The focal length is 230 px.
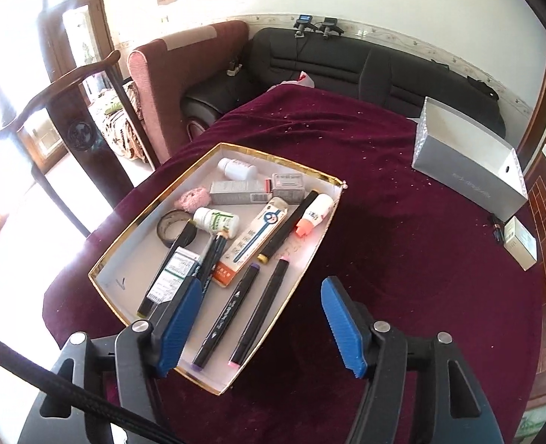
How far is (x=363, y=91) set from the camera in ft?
3.774

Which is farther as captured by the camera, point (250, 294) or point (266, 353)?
point (250, 294)

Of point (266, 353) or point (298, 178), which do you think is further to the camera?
point (298, 178)

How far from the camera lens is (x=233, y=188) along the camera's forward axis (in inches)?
13.09

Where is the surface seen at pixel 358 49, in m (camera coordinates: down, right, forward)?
(-1.039, 0.538, 1.045)

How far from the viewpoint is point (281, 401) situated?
191 mm

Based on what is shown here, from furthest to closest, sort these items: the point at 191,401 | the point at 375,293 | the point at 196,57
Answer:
the point at 196,57
the point at 375,293
the point at 191,401

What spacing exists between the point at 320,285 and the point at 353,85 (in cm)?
133.9

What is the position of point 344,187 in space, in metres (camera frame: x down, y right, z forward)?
(-0.050, 0.103, 0.321)

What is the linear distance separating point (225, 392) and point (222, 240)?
18.3 centimetres

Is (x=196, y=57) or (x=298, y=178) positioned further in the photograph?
(x=196, y=57)

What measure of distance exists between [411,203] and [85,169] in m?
0.822

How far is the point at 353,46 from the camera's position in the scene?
105.1cm

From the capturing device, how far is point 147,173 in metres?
1.466

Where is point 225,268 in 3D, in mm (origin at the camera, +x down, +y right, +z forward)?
(56, -57, 270)

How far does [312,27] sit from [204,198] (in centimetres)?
154.2

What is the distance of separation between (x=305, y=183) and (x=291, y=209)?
0.049 m

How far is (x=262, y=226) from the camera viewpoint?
304 mm

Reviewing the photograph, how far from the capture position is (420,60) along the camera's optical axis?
93.9cm

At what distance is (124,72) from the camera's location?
2126mm

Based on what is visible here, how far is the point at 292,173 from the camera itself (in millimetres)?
358

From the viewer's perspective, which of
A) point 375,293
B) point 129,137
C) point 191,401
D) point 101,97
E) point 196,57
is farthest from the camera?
point 101,97

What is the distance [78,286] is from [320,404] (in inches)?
14.40
